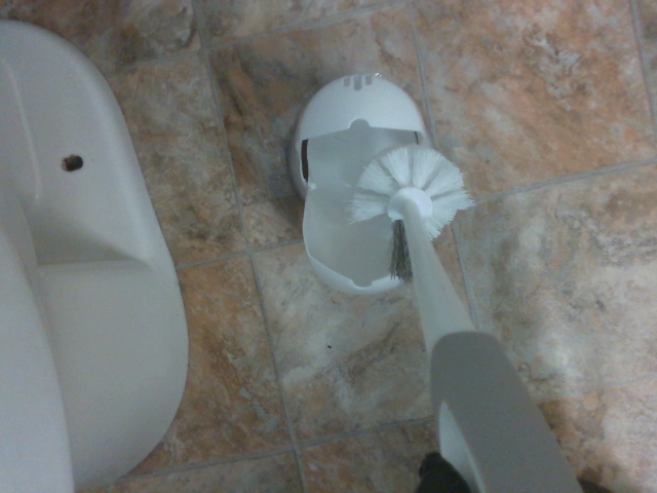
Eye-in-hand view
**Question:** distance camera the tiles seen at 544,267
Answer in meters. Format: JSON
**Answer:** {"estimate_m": 0.580}

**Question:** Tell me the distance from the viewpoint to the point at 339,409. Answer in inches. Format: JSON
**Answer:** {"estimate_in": 23.7}

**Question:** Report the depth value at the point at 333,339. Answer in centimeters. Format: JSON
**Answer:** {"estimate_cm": 59.8}

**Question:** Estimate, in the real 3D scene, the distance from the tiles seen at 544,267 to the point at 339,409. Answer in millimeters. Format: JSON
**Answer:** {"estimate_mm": 235}

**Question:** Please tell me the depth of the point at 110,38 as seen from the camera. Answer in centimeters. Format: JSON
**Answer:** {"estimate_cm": 59.6}

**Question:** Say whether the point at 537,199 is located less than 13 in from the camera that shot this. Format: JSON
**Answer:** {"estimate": false}

